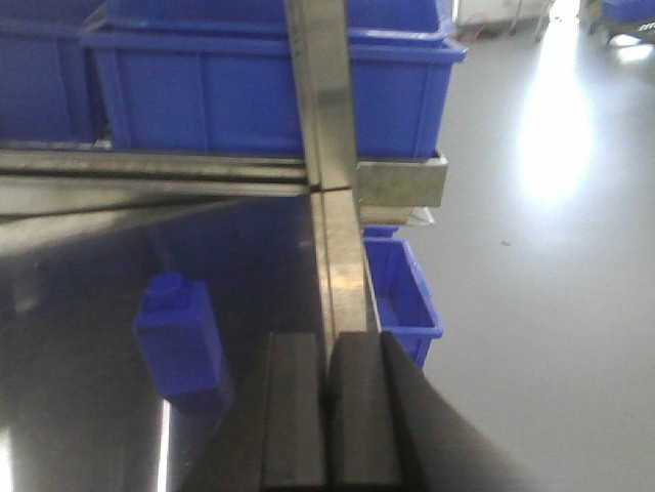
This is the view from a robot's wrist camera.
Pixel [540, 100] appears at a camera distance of 2.66 m.
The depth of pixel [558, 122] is 2.40 m.
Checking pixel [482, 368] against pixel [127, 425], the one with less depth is pixel [127, 425].
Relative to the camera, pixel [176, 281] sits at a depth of 0.34 m.
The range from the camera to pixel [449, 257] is 1.60 m.
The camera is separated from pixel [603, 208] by 1.74 m.
